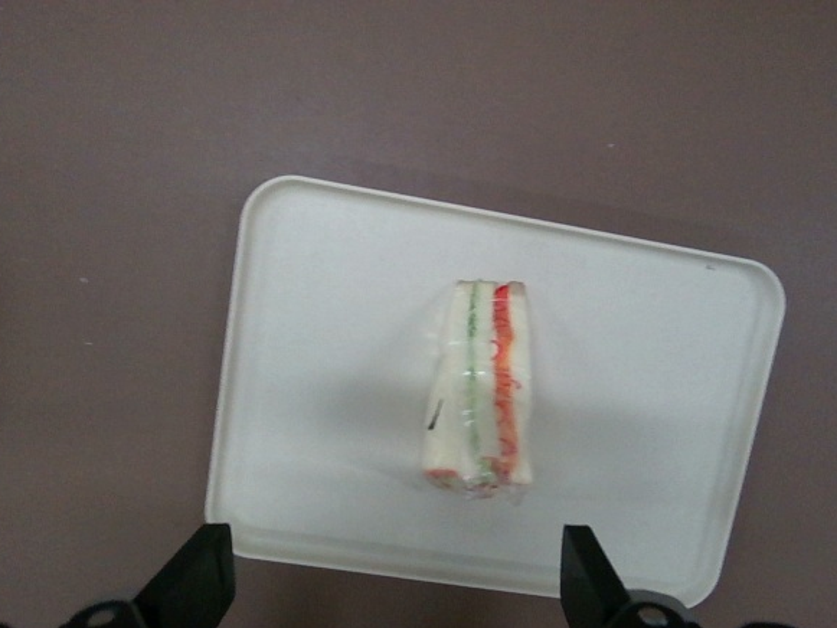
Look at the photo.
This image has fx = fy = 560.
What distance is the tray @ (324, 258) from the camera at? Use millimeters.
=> I'd say 375 millimeters.
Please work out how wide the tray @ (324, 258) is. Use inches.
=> 10.6 inches
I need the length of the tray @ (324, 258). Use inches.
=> I'd guess 15.2 inches.
